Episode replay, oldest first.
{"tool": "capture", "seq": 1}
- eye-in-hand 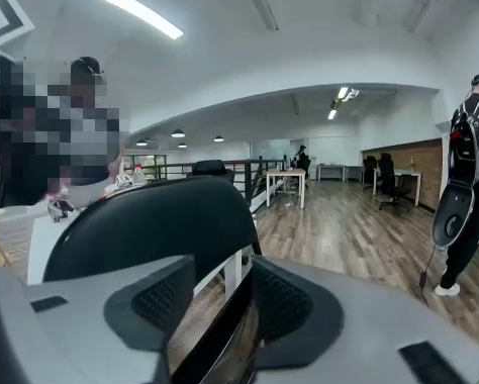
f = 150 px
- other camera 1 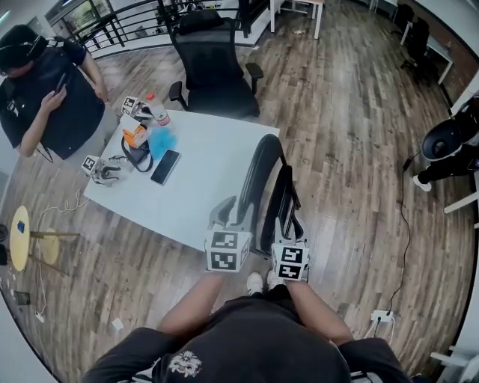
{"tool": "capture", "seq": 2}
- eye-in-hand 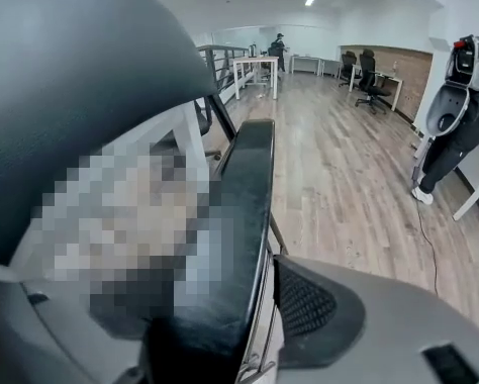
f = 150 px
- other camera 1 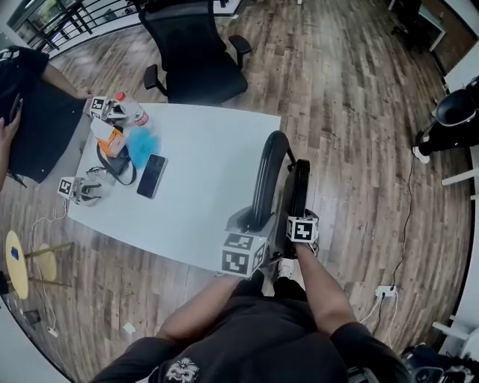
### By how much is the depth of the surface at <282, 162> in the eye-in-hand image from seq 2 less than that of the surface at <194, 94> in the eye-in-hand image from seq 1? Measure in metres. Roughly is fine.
1.7

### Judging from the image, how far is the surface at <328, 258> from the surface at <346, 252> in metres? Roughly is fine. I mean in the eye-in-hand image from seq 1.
0.3

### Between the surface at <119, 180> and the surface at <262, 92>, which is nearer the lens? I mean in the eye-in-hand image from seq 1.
surface at <119, 180>

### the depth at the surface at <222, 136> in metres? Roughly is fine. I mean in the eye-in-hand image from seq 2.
1.7

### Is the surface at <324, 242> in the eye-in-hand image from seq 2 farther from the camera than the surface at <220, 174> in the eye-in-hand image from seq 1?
no

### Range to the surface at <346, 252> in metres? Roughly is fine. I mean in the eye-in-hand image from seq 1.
1.5

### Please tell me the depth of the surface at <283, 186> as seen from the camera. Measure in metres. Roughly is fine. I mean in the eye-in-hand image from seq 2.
1.1

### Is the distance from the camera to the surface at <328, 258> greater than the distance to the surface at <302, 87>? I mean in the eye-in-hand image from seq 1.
no

